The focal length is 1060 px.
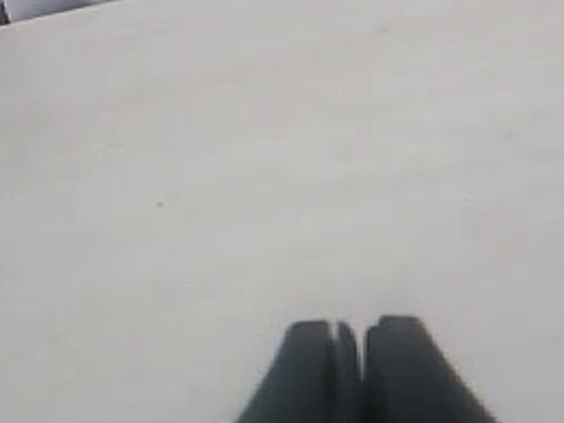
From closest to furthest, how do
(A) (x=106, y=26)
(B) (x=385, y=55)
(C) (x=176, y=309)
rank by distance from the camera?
1. (C) (x=176, y=309)
2. (B) (x=385, y=55)
3. (A) (x=106, y=26)

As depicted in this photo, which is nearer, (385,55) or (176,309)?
(176,309)

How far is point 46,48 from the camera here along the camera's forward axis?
0.647m

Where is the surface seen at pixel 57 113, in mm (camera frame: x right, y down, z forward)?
(-120, -53, 579)

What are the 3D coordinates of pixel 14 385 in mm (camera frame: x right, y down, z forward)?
(-101, 65, 415)

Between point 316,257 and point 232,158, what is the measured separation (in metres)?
0.094

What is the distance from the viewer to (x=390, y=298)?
1.307 feet

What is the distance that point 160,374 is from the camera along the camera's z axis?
0.399m

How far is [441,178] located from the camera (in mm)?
450

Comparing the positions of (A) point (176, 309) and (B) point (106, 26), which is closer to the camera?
(A) point (176, 309)

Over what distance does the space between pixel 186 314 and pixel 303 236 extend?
5.8 centimetres

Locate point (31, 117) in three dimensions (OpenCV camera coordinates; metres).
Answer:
(-0.134, -0.051, 0.581)

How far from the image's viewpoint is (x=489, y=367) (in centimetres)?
36.0

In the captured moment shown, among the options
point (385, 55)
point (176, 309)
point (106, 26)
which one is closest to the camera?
point (176, 309)

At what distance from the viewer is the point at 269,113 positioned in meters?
0.526

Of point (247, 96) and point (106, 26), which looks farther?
point (106, 26)

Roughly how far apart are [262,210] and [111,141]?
4.60 inches

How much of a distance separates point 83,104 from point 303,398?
50.2 cm

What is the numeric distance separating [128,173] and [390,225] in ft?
0.472

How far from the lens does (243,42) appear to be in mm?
593

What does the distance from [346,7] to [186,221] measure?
0.190 meters

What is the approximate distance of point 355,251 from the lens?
42.6 cm

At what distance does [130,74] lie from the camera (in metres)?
0.595
